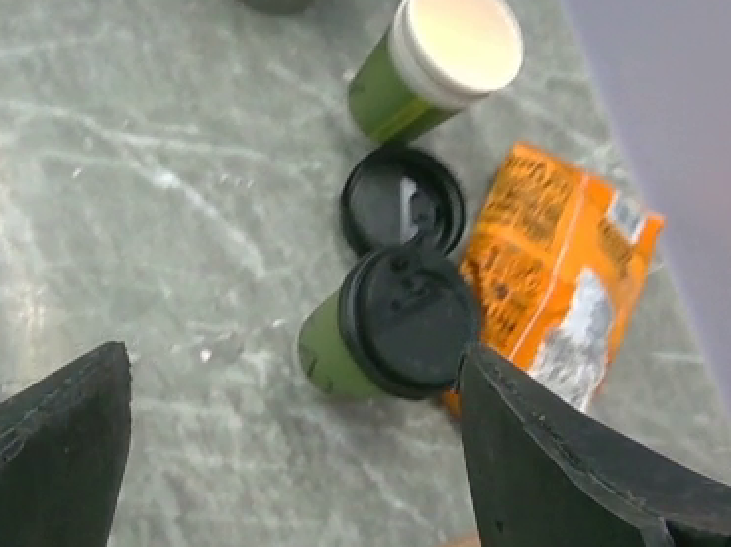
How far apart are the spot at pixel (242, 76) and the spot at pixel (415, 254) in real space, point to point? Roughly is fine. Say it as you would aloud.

Twenty-two centimetres

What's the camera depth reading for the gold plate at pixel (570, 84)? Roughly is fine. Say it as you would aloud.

Not in the image

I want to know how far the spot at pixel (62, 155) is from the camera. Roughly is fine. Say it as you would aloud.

Forty-nine centimetres

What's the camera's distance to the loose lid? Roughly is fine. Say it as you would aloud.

Fifty-eight centimetres

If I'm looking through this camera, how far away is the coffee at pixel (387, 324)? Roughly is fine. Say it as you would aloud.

Forty-three centimetres

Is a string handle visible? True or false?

False

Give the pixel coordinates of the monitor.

Not in view

